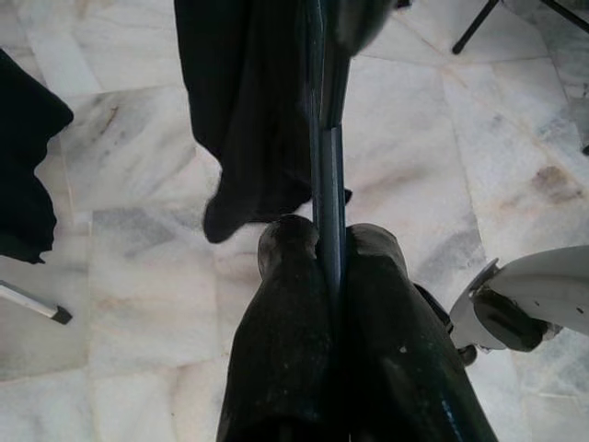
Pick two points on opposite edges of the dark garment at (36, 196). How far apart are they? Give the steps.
True size ≈ 35.2 cm
Edges: (36, 81), (36, 262)
Size in the image = 262 − 81 = 181 px
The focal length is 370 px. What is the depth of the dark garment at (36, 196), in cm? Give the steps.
Depth = focal length × true size / size in the image = 370 × 35.2 / 181 = 72.0 cm
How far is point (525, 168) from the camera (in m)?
0.93
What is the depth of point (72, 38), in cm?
100.2
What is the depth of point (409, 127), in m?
0.95
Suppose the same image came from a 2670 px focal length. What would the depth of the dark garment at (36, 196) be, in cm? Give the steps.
Depth = focal length × true size / size in the image = 2670 × 35.2 / 181 = 519.2 cm
